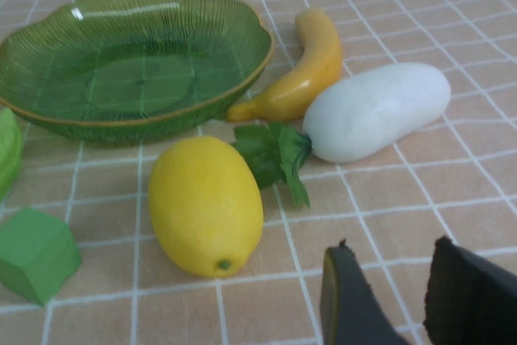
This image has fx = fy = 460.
Q: How far into the scene is the lemon located at 203,191, counting from the camera?
A: ~24 cm
Q: Determine the physical width of the lemon located at 203,191.
A: ~6 cm
